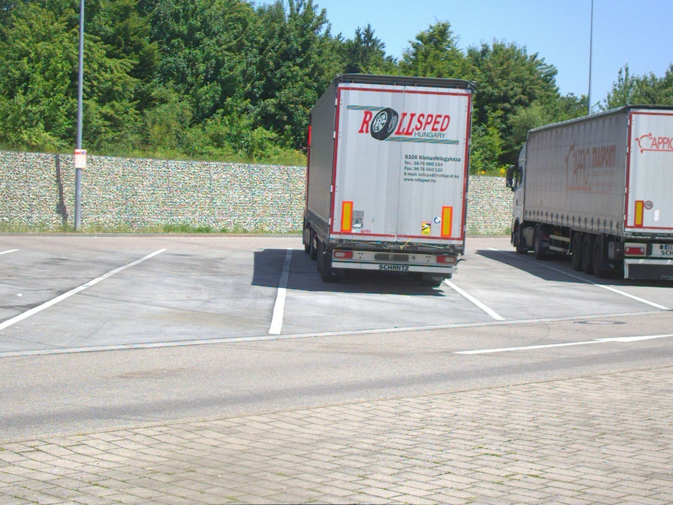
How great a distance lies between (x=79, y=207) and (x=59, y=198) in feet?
2.79

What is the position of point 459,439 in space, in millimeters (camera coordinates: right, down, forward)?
(784, 1192, 9248)

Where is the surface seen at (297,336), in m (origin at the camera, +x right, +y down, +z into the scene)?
(-0.51, 1.09, 18.89)

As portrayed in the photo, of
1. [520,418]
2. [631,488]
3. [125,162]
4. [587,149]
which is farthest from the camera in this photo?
[125,162]

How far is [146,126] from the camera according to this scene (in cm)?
5500

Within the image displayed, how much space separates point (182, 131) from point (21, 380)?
4228cm

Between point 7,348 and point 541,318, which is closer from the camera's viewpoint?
point 7,348

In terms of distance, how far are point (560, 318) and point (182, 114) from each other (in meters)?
33.8

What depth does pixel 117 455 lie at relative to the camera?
8.29 metres

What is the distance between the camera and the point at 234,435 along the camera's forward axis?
907 centimetres

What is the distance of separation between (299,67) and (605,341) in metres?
42.0

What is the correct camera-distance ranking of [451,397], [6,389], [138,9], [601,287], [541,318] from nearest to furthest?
[451,397] < [6,389] < [541,318] < [601,287] < [138,9]

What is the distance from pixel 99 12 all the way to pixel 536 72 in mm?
24889

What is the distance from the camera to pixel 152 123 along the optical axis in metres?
53.5

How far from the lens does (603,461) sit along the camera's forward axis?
8623 millimetres

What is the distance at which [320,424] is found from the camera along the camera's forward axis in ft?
31.5

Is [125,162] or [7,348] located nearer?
[7,348]

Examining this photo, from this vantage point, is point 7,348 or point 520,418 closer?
point 520,418

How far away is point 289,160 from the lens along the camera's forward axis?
57.4 m

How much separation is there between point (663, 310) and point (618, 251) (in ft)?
29.0

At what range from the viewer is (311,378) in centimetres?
1354

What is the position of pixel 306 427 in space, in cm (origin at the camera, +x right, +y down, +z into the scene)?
(-20, 115, 952)

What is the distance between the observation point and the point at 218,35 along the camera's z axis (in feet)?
188
